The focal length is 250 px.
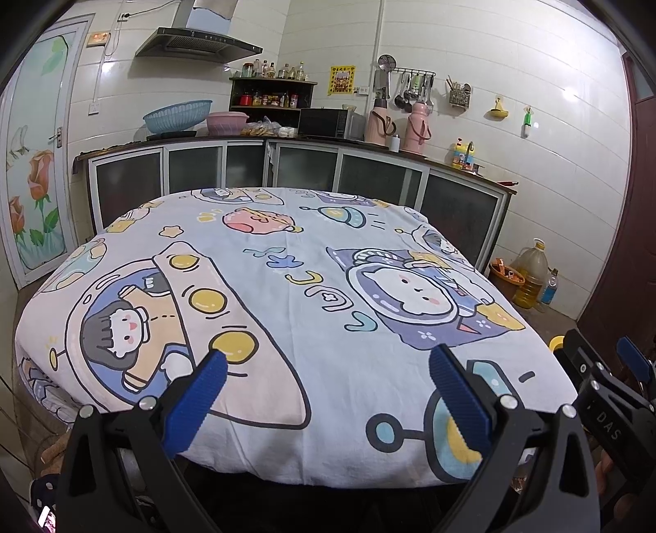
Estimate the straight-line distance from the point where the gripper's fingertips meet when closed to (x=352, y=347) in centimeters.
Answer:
11.4

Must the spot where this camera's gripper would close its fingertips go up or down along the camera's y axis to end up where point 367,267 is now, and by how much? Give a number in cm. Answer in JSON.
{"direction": "up", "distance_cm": 5.4}

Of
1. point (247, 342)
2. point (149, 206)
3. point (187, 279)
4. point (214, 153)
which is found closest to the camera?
point (247, 342)

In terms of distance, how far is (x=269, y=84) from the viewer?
1.899 m

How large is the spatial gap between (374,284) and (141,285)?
0.324 metres

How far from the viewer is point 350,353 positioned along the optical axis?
8.98 inches

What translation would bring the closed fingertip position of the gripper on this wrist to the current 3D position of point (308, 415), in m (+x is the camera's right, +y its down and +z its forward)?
(-0.014, 0.066, 0.036)

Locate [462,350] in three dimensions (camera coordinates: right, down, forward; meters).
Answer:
(0.151, 0.080, 0.247)

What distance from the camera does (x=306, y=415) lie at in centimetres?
16.7

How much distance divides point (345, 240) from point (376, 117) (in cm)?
159.3

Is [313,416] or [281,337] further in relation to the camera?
[281,337]

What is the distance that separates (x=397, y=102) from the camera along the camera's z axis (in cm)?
160.0

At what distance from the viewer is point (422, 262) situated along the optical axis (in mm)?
455

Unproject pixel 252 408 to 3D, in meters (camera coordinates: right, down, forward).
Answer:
(-0.056, 0.096, 0.164)

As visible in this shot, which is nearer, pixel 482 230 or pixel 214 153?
pixel 482 230

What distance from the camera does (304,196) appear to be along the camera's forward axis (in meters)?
0.743

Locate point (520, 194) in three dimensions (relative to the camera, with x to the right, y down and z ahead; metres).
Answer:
(1.444, -0.633, 1.397)

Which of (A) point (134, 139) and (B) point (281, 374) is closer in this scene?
(B) point (281, 374)

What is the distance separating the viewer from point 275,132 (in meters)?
1.863

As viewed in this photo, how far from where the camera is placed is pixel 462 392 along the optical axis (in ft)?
0.255

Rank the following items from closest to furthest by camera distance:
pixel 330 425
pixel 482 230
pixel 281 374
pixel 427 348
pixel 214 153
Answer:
1. pixel 330 425
2. pixel 281 374
3. pixel 427 348
4. pixel 482 230
5. pixel 214 153

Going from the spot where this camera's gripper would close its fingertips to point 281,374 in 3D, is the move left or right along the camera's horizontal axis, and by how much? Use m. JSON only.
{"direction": "left", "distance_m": 0.038}

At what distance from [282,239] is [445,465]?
41.5cm

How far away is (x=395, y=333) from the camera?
0.269m

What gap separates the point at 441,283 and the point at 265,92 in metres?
2.568

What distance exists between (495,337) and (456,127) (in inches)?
73.56

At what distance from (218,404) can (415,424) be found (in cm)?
15.4
